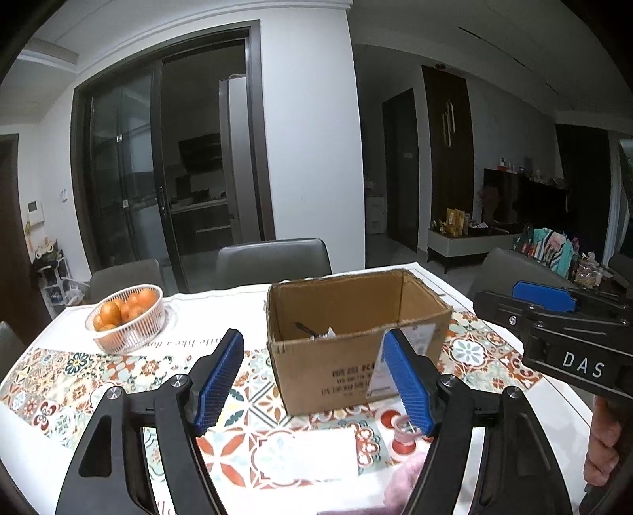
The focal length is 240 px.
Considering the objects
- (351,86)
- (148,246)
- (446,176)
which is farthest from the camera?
(446,176)

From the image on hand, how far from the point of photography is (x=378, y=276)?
15.57 inches

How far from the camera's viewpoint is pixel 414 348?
28.1 cm

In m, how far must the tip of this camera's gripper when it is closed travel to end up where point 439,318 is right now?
0.21

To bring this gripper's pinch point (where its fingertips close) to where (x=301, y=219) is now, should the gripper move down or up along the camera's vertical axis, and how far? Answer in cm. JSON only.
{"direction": "up", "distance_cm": 34.6}

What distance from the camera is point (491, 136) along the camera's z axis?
211.4 cm

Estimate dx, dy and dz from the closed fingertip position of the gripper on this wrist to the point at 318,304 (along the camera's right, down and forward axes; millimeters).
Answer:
(8, 22, 267)

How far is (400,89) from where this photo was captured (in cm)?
233.3

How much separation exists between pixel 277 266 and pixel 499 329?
2.120 ft

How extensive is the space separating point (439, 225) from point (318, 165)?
1.65 meters

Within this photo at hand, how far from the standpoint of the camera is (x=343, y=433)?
272mm

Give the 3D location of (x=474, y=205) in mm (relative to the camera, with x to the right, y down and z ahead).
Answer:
(1973, -788, 2436)

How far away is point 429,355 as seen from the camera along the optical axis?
0.29m

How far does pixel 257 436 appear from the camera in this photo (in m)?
0.28

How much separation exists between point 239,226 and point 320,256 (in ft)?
3.58

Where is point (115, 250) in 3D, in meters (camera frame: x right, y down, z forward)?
(-1.554, -0.144, 1.437)

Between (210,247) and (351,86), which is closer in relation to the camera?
(351,86)

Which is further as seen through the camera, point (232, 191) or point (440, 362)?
point (232, 191)

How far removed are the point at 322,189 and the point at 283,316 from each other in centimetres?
118.9

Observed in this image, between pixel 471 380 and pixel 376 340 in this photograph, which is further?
pixel 471 380

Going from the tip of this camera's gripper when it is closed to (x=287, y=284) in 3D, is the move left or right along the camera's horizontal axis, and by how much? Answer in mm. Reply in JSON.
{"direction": "left", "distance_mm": 41}

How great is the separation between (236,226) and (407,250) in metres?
2.23

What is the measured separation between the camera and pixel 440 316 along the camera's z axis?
10.55 inches

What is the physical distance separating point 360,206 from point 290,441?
143.9 cm

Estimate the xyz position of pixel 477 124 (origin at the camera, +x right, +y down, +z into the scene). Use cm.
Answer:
(197.3, -174.7, 204.4)

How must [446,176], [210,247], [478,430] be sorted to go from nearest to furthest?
[478,430] < [446,176] < [210,247]

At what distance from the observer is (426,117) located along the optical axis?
6.750 feet
